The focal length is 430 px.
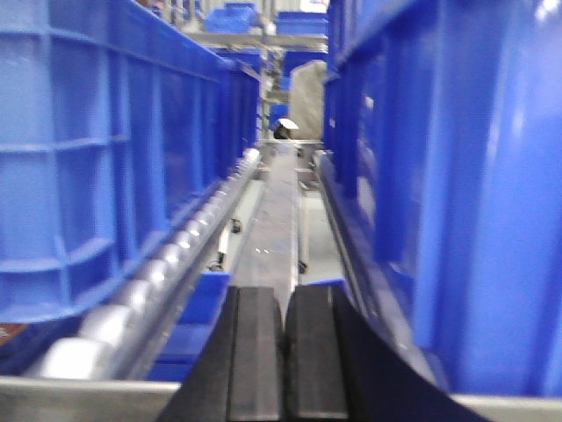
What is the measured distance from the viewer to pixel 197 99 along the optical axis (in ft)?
1.514

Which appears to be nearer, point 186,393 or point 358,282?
point 186,393

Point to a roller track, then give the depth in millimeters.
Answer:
(168, 263), 348 millimeters

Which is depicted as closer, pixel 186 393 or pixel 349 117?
pixel 186 393

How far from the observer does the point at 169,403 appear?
70 millimetres

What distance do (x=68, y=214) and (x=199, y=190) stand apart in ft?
0.914

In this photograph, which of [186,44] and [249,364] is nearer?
[249,364]

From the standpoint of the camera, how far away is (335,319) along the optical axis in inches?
3.91

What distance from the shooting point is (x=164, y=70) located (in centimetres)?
34.1

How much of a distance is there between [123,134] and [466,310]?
206 mm

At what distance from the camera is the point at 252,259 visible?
356 millimetres

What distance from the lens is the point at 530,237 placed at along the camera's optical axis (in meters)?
0.159

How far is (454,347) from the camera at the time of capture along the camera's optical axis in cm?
18.4

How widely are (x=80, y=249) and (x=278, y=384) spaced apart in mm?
186

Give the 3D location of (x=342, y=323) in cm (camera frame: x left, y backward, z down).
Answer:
(-1.4, -9.5, 2.8)

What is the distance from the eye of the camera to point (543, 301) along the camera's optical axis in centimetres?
16.5

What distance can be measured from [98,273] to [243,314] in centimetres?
17.8

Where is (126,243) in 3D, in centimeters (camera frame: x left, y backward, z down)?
(10.0, -28.3, 3.0)
